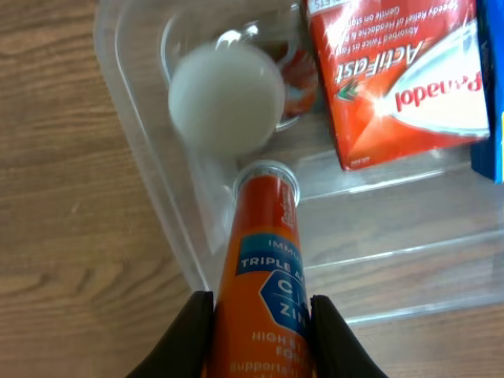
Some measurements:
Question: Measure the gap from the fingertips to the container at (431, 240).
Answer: 0.175 m

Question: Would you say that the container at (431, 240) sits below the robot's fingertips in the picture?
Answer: no

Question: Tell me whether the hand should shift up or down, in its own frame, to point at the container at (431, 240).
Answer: down

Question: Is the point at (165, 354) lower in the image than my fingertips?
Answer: yes

